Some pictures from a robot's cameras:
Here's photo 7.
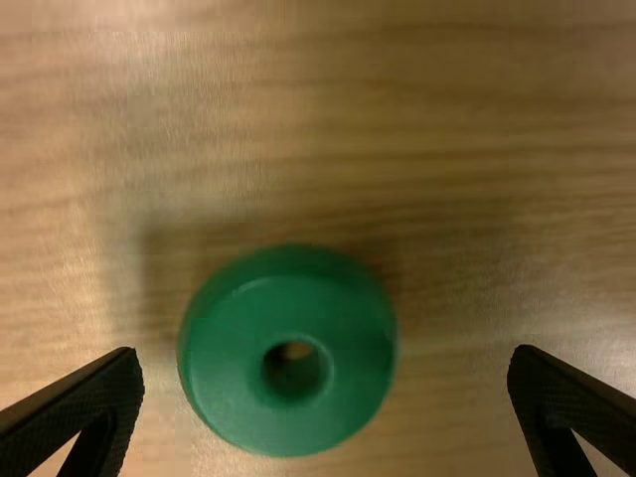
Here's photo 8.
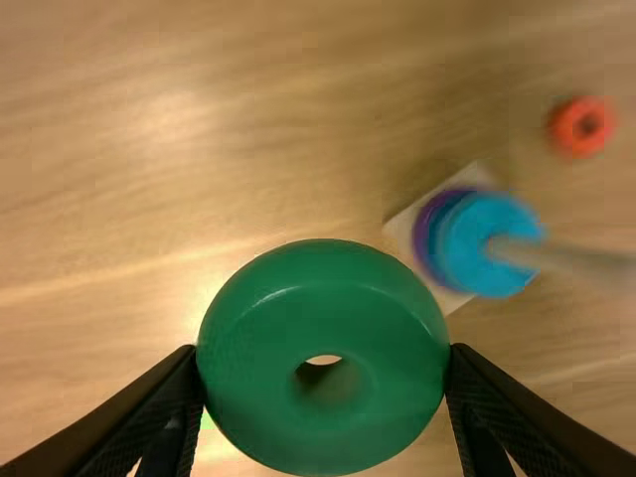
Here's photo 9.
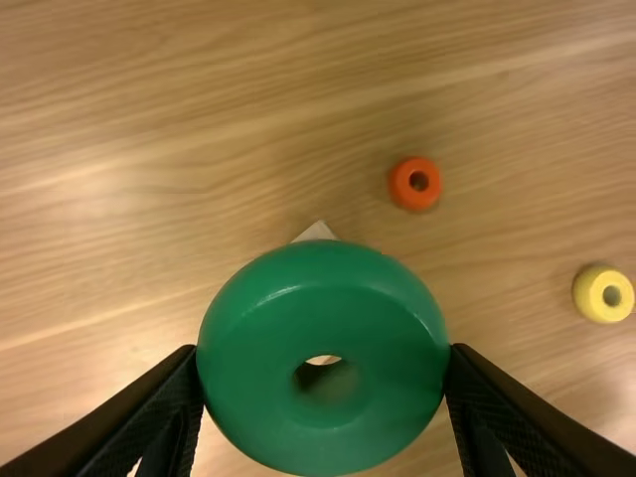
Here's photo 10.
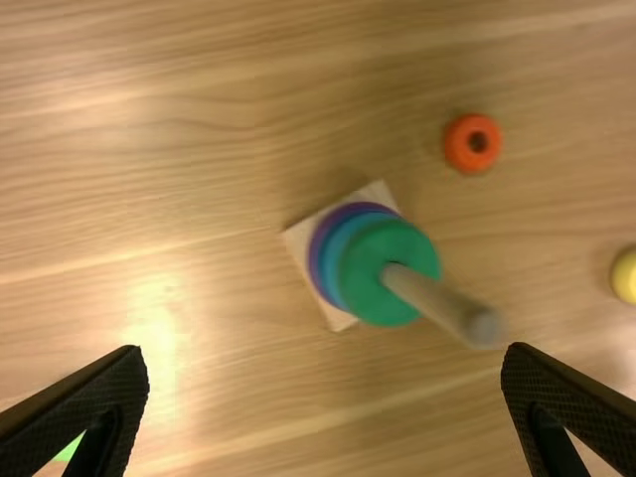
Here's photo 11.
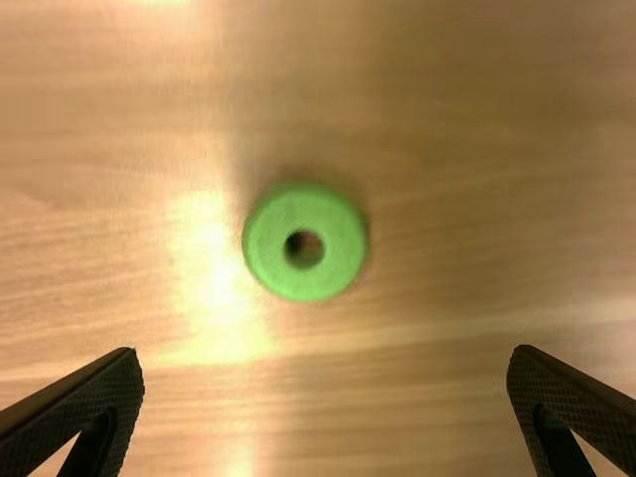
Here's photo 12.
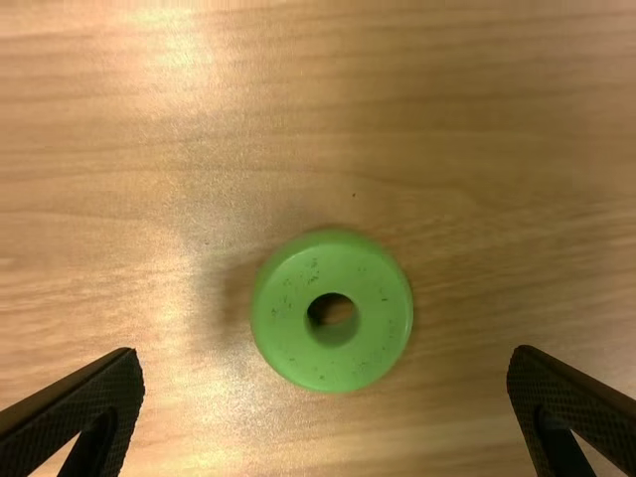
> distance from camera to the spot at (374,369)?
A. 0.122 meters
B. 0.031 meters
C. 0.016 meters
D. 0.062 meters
A
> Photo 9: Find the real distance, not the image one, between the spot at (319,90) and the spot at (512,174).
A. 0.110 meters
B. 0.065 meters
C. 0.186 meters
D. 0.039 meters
C
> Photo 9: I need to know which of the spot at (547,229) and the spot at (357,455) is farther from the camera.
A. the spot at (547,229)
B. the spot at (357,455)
A
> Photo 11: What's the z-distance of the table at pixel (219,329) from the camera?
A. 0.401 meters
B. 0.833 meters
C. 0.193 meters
C
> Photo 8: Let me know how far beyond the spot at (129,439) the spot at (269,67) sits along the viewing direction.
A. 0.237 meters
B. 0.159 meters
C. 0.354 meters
A
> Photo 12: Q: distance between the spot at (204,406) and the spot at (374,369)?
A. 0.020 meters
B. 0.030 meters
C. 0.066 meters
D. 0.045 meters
C
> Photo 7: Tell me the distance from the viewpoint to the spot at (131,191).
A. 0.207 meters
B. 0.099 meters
B
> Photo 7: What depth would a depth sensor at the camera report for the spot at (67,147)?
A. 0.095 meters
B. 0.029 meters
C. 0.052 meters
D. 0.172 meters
A
